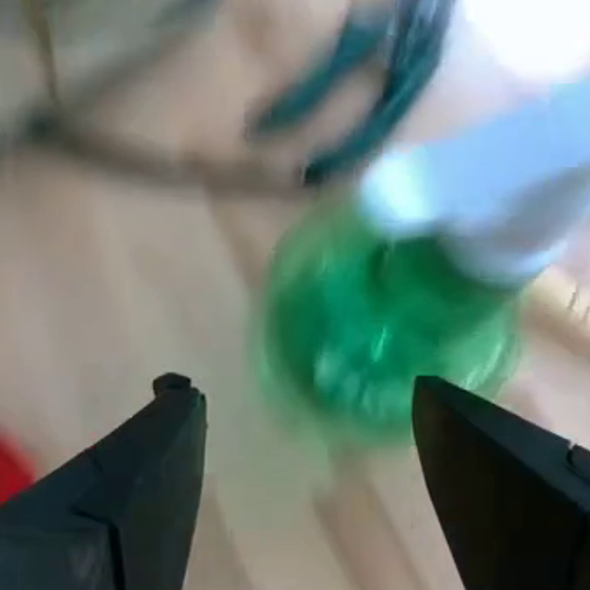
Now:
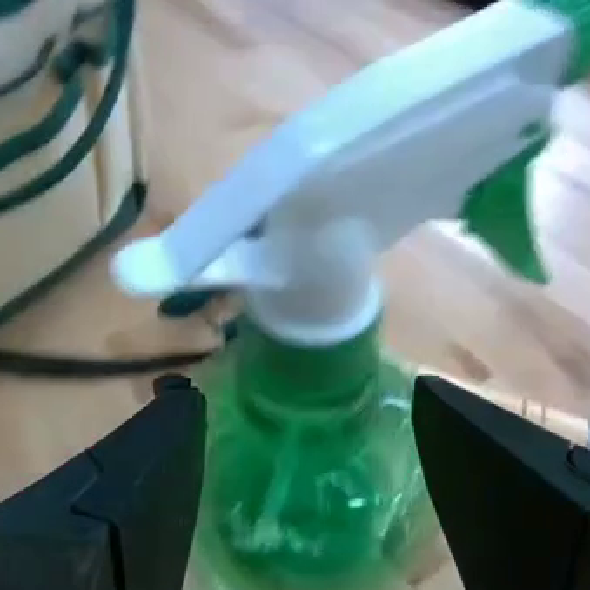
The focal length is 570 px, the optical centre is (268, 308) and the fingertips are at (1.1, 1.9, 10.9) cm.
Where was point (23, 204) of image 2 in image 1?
out of view
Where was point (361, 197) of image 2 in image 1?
out of view
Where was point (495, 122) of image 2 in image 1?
out of view
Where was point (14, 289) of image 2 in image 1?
[98, 58]
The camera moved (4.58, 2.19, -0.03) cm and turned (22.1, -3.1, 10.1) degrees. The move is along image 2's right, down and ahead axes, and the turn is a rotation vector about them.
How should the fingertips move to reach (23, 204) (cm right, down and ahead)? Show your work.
Same point in image 1: out of view, so can't triangulate
Depth by eye ≈ 21.5 cm
Right of the camera = (x - centre x) * depth / focal length = (23 - 268) * 21.5 / 570 = -9.2 cm
Down from the camera = (y - centre y) * depth / focal length = (204 - 308) * 21.5 / 570 = -3.9 cm
Offset = (right, down, depth) - fingertips = (-9.2, -3.9, 21.5) - (1.1, 1.9, 10.9) = (-10.3, -5.8, 10.6) cm
Between the fingers? no
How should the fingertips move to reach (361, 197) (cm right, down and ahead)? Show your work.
Same point in image 1: out of view, so can't triangulate
Depth by eye ≈ 9.1 cm
Right of the camera = (x - centre x) * depth / focal length = (361 - 268) * 9.1 / 570 = 1.5 cm
Down from the camera = (y - centre y) * depth / focal length = (197 - 308) * 9.1 / 570 = -1.8 cm
Offset = (right, down, depth) - fingertips = (1.5, -1.8, 9.1) - (1.1, 1.9, 10.9) = (0.4, -3.7, -1.8) cm
Between the fingers? no
